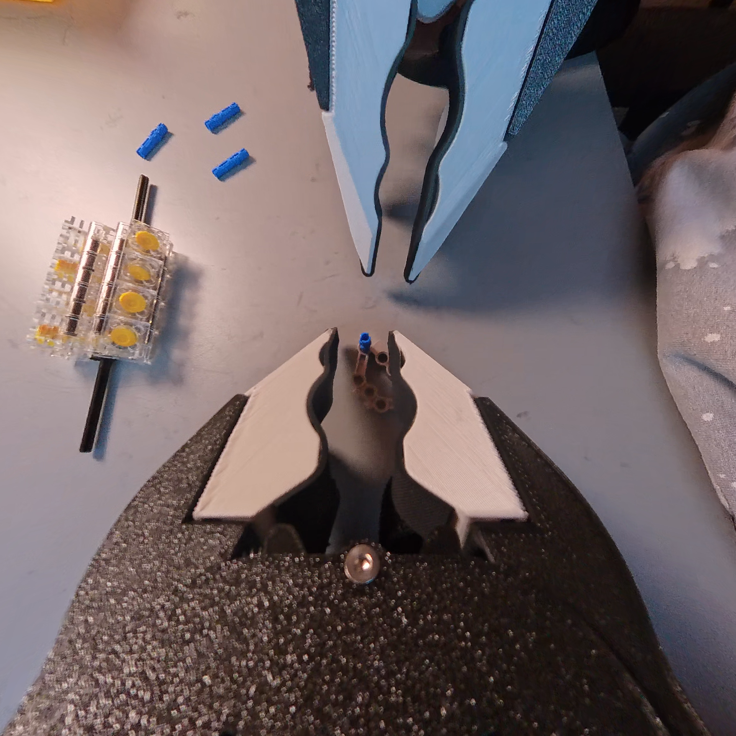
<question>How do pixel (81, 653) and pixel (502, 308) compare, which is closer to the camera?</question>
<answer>Pixel (81, 653)</answer>
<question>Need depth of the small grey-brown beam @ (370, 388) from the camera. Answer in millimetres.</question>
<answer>155 millimetres</answer>
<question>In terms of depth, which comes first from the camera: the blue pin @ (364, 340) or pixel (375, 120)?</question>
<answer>Pixel (375, 120)</answer>
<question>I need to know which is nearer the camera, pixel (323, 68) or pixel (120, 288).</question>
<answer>Pixel (323, 68)</answer>
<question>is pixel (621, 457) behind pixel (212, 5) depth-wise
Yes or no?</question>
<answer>No</answer>
